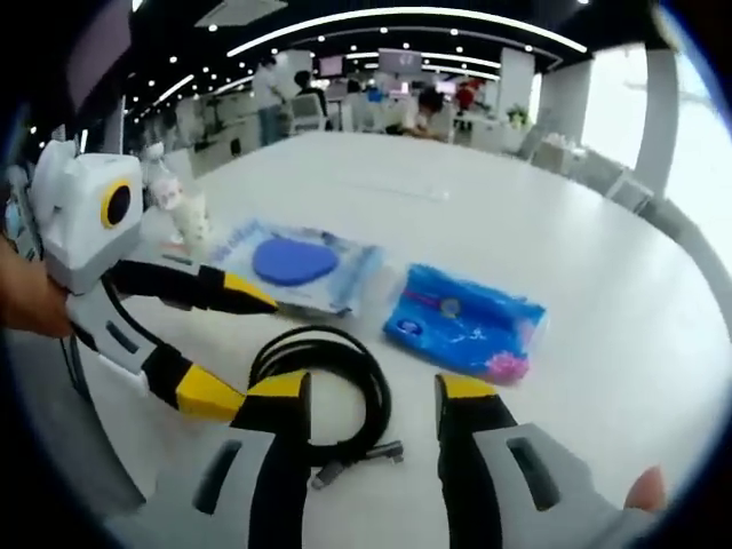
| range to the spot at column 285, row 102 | 108.4 inches |
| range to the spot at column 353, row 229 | 13.4 inches |
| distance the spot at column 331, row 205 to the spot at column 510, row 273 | 11.8 inches |
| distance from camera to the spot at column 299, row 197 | 17.0 inches |
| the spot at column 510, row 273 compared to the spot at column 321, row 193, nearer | the spot at column 510, row 273 |
